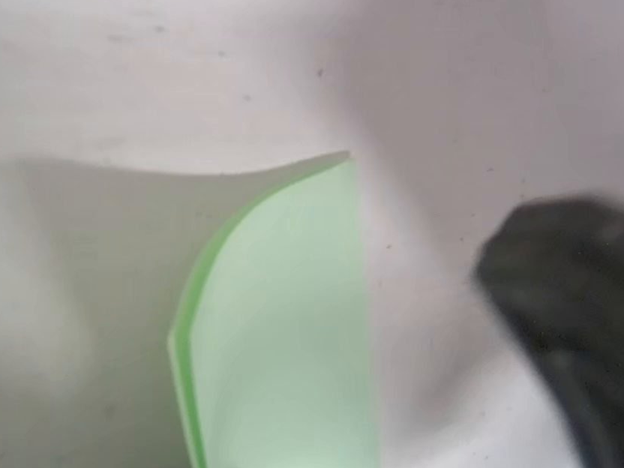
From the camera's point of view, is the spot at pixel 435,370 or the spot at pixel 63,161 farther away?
The spot at pixel 435,370
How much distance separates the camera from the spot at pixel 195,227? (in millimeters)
77 mm
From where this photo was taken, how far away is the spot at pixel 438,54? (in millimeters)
105 mm
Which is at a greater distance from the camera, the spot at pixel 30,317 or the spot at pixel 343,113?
The spot at pixel 343,113
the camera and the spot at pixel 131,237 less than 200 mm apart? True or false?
True
